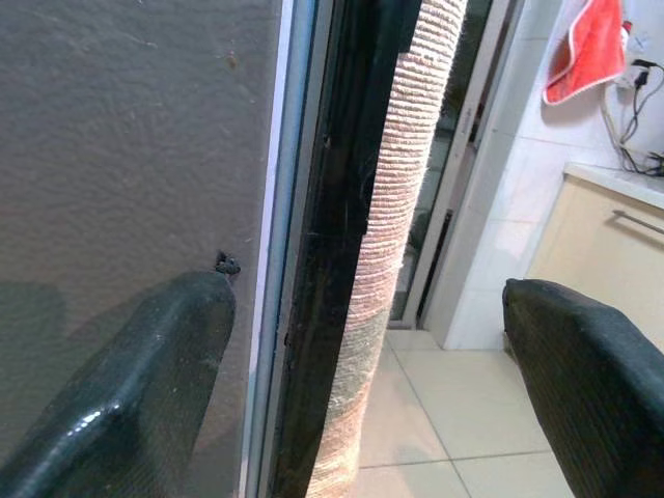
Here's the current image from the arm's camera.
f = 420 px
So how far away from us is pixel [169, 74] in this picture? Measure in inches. Approximately 3.2 inches
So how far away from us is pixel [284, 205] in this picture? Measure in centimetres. Approximately 9.4 centimetres
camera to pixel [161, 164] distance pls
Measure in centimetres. Approximately 8.9 centimetres
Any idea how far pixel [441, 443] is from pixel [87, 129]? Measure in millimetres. Approximately 1227 millimetres
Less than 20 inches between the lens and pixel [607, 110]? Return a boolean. False
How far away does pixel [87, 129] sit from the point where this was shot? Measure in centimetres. Approximately 8.4 centimetres
